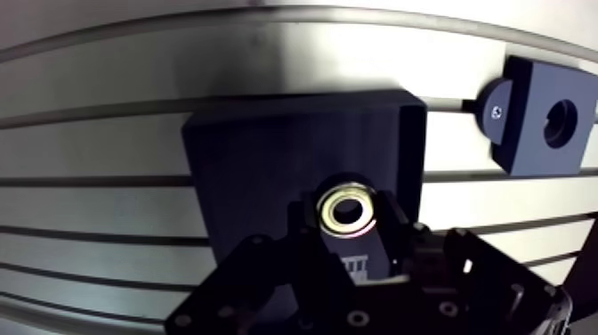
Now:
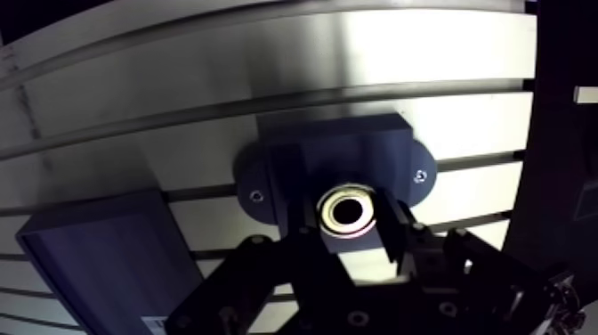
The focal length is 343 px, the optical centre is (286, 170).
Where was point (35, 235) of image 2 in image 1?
[194, 138]
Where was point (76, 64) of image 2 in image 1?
out of view
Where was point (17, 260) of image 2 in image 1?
[115, 187]
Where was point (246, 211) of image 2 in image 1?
[484, 126]
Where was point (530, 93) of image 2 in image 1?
out of view
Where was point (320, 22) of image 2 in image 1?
out of view
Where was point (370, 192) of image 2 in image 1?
moved
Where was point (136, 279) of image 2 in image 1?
hidden
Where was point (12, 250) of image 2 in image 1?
[114, 171]
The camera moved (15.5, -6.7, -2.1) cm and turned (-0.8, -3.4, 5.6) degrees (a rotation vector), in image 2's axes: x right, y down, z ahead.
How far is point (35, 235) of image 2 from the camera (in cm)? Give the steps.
Match in image 1: (194, 138)
Lens distortion: too large to triangulate
Estimated depth ≈ 21.1 cm
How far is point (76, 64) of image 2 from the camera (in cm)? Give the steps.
Match in image 1: out of view, so can't triangulate
Estimated depth ≈ 16.6 cm
